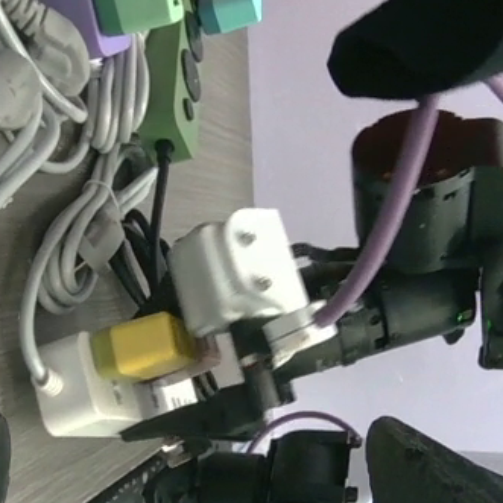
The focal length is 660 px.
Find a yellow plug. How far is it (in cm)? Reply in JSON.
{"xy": [145, 348], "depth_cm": 33.9}
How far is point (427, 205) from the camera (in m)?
0.274
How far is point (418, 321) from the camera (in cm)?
32.4
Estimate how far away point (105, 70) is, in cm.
37.8
